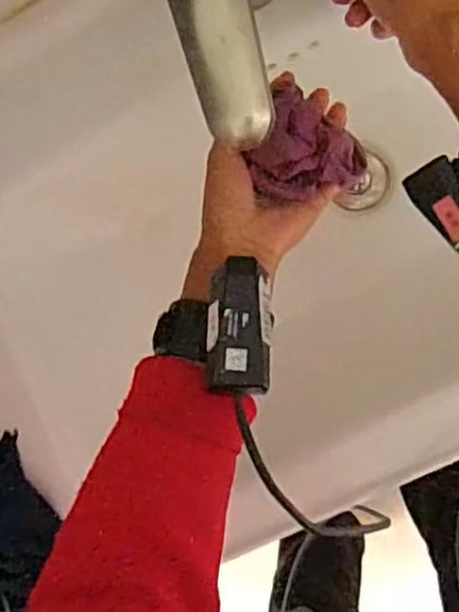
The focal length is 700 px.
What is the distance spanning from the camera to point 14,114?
1.921 feet

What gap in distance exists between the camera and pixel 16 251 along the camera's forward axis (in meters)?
0.616

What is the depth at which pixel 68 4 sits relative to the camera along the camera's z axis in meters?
0.559

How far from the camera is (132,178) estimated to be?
614mm

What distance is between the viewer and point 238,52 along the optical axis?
327 mm

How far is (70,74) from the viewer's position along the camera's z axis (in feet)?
1.913

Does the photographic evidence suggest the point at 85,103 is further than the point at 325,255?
No

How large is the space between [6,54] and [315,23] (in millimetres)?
256

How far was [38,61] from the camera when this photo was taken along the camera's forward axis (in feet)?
1.884

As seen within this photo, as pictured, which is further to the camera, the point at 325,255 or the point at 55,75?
the point at 325,255

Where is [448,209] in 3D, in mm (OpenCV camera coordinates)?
(120, -54, 368)

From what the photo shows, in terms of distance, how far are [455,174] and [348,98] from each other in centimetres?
32.7

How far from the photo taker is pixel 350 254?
0.664 m

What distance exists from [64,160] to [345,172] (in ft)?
0.913

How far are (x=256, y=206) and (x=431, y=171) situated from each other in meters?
0.120

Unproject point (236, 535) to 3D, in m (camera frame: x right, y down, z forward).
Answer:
(0.008, 0.193, 0.625)

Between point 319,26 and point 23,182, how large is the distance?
285 mm

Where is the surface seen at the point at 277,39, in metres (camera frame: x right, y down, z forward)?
(0.040, -0.223, 0.556)

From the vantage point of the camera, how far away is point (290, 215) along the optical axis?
454 millimetres

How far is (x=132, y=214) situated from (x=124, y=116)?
8.6 cm
